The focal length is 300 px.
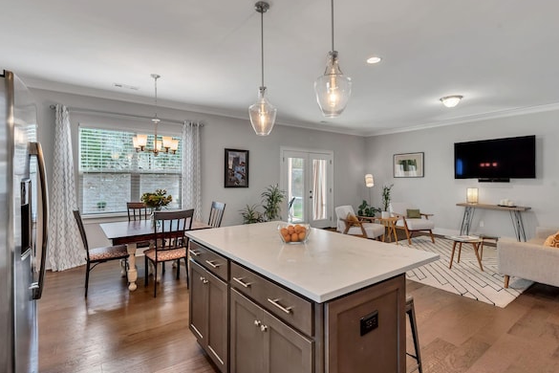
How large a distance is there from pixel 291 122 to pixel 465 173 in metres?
3.92

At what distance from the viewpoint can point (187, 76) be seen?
3.83m

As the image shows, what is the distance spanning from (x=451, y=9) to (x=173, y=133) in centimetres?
435

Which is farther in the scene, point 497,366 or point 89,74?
point 89,74

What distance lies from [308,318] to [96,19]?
2859 millimetres

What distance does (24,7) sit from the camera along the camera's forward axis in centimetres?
234

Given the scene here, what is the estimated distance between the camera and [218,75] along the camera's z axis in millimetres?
3784

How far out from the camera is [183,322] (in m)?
2.77

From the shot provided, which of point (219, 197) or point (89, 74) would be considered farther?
point (219, 197)

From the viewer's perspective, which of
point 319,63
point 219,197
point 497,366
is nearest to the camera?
point 497,366

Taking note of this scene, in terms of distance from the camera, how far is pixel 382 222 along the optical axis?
21.5 ft

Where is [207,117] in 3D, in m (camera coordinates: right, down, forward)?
(-1.34, -1.30, 5.58)

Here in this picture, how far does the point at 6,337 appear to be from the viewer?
1159 millimetres

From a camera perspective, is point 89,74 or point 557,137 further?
point 557,137

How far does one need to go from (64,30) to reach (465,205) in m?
6.88

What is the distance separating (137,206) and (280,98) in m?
2.78

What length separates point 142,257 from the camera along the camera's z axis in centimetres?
488

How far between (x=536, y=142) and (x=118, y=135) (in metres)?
7.34

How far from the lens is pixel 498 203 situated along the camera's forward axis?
19.3 ft

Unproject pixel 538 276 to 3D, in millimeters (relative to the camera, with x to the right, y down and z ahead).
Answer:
(2822, 983, 3155)

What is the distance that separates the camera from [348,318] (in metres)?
1.26

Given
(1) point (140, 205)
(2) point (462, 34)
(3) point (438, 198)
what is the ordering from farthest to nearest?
(3) point (438, 198) → (1) point (140, 205) → (2) point (462, 34)

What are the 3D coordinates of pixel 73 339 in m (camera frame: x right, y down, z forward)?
(-1.70, 1.26, 2.49)
